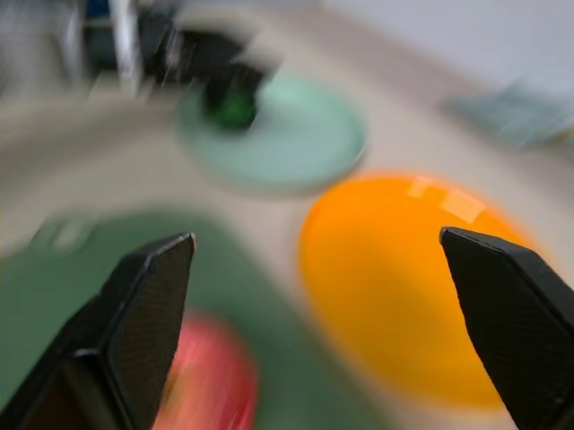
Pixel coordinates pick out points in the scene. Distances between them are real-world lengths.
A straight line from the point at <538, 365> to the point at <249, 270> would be 21 cm long.
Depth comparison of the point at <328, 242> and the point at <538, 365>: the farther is the point at <328, 242>.
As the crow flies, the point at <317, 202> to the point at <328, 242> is 4 cm.
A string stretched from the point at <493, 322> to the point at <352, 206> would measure 24 cm.
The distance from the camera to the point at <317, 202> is 30 cm.
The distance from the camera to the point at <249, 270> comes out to 26 cm.
